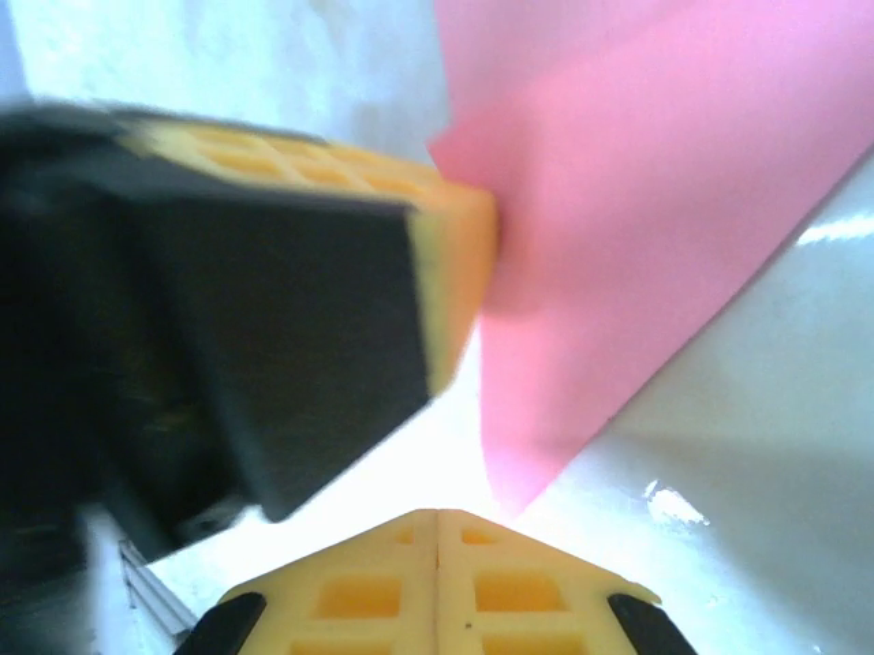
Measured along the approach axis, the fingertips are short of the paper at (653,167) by 0.9 in.
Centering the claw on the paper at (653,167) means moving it 1.4 in to the right and 2.3 in up.
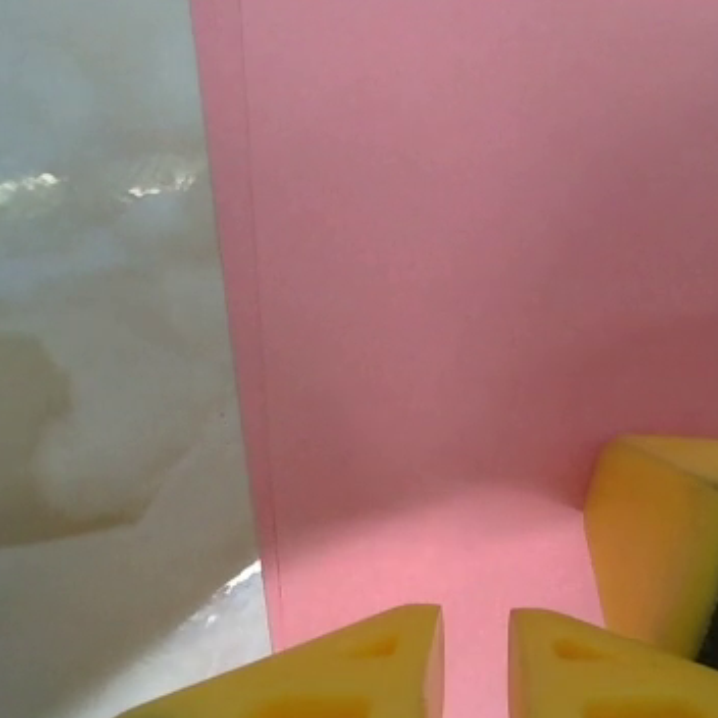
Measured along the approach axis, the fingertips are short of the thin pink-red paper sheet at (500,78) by 1.9 in.
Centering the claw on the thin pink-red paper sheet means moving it 0.1 in to the right and 2.2 in up.
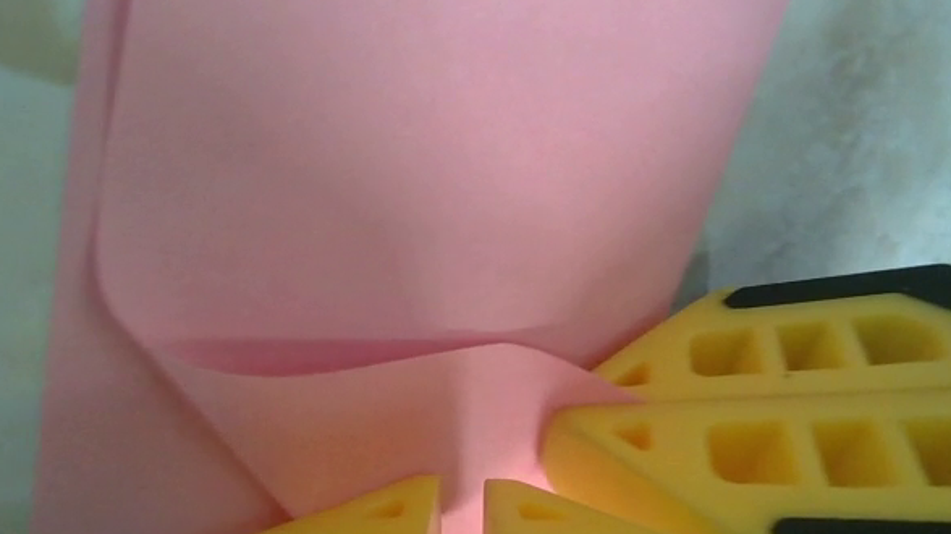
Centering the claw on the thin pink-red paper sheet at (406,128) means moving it 0.3 in to the left and 2.2 in up.
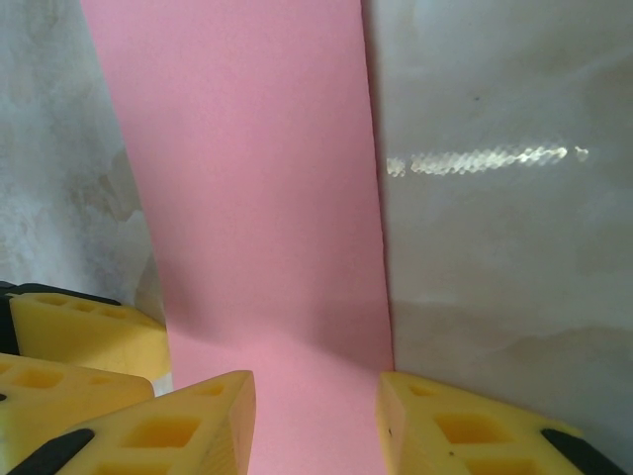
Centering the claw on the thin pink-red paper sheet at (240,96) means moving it 0.8 in to the left and 2.5 in up.
